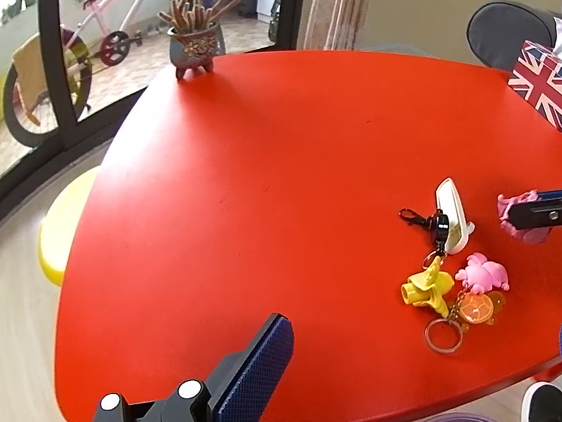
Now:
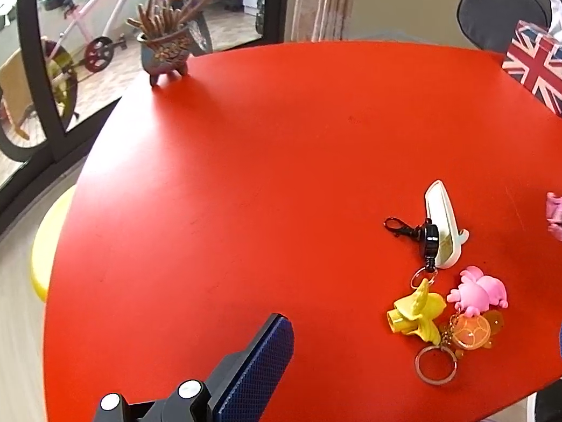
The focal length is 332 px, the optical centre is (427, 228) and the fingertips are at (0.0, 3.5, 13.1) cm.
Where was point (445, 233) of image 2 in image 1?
[454, 223]
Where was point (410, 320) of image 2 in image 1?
[423, 290]
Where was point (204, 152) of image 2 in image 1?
[230, 142]
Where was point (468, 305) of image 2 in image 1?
[474, 283]
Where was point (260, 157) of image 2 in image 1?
[285, 150]
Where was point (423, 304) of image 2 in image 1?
[435, 279]
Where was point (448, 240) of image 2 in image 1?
[456, 229]
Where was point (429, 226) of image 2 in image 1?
[440, 216]
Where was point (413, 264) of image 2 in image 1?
[425, 249]
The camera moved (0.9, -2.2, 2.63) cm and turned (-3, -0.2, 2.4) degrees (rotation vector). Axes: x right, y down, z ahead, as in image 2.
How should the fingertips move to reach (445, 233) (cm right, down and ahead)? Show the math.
In image 1: (454, 223)
Lens distortion: small
Corrected for the turn = (454, 223) rotated by (3, 0.2, -2.4) degrees = (455, 204)
Parallax in y = 204 − 233 = -29 px
Pixels from centre = 204 − 228 = -24 px
Depth = (focal length × move down − pixels from centre × move ahead) ÷ parallax = (332 × (-2.2) − (-24) × 2.63) ÷ (-29) = (-730.4 − (-63.12)) ÷ (-29) = -667.28 ÷ (-29) = 23.0 cm
Right of the camera = (x − centre x) × depth ÷ focal length = (445 − 427) × 23.0 ÷ 332 = 1.2 cm
Down from the camera = (y − centre y) × depth ÷ focal length = (233 − 228) × 23.0 ÷ 332 = 0.3 cm
Offset = (right, down, depth) − fingertips = (1.2, 0.3, 23.0) − (0.0, 3.5, 13.1) = (1.2, -3.2, 9.9) cm
Between the fingers? no
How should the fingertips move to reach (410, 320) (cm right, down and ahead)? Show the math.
In image 1: (423, 290)
Lens distortion: small
Corrected for the turn = (423, 290) rotated by (3, 0.2, -2.4) degrees = (426, 272)
Parallax in y = 272 − 320 = -48 px
Pixels from centre = 272 − 228 = 44 px
Depth = (focal length × move down − pixels from centre × move ahead) ÷ parallax = (332 × (-2.2) − 44 × 2.63) ÷ (-48) = (-730.4 − 115.72) ÷ (-48) = -846.12 ÷ (-48) = 17.6 cm
Right of the camera = (x − centre x) × depth ÷ focal length = (410 − 427) × 17.6 ÷ 332 = -0.9 cm
Down from the camera = (y − centre y) × depth ÷ focal length = (320 − 228) × 17.6 ÷ 332 = 4.9 cm
Offset = (right, down, depth) − fingertips = (-0.9, 4.9, 17.6) − (0.0, 3.5, 13.1) = (-0.9, 1.4, 4.5) cm
Between the fingers? no
